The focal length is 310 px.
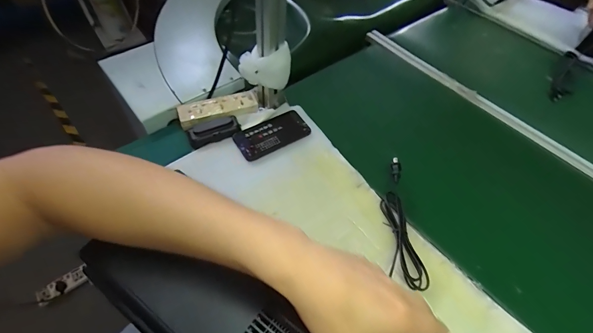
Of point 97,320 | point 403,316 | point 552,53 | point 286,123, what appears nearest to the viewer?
point 403,316

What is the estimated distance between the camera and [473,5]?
1.062 meters

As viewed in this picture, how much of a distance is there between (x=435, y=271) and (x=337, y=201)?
197 mm

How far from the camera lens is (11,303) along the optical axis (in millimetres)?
1076

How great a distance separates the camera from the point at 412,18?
104.1 centimetres

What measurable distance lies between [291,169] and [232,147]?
0.421 ft

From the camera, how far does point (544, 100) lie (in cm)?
98.5

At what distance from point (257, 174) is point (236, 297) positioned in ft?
1.105

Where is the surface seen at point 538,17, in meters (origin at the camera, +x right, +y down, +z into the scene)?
(0.900, -0.558, 1.165)

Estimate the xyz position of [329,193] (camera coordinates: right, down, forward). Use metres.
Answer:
(0.063, 0.051, 0.590)

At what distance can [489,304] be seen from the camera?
49.2 centimetres

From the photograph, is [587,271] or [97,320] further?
[97,320]

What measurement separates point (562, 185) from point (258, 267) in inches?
28.63

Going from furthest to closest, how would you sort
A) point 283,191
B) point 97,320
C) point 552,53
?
point 97,320 > point 552,53 > point 283,191

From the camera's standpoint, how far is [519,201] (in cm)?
69.3

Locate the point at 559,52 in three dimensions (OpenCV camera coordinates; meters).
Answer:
(0.810, -0.353, 0.966)

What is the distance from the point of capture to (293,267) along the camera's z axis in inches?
8.55

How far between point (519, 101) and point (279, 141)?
2.890 feet

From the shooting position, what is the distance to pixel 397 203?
0.577 metres

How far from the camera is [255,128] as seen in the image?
2.136 ft

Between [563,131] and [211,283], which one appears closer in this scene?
[211,283]

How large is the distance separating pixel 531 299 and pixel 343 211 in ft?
1.536
